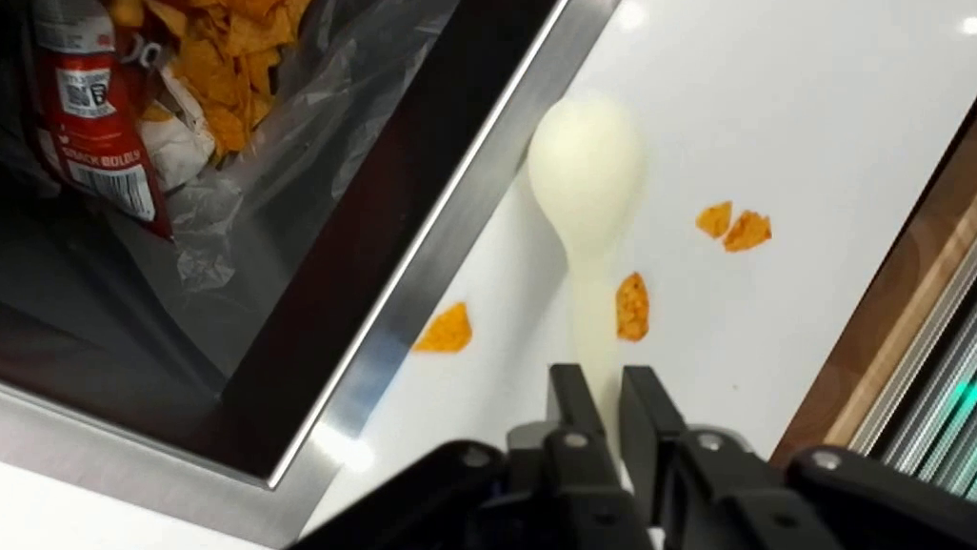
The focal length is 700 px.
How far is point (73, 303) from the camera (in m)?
0.435
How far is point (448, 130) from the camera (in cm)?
22.7
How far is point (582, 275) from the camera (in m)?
0.187
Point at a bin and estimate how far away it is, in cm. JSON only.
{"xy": [485, 176], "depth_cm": 21.9}
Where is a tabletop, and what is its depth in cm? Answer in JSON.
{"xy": [838, 110], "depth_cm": 29.6}
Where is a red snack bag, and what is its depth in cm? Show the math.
Position in the image: (94, 119)
Opposite edges: (48, 132), (135, 107)
Size in pixels = √((135 - 48)² + (132 - 107)²) = 91 px
Physical size ≈ 4.8 cm
Depth = focal length · physical size / size in pixels = 700 · 4.8 / 91 = 36.9 cm
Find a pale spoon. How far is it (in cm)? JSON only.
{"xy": [588, 214], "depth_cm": 19.3}
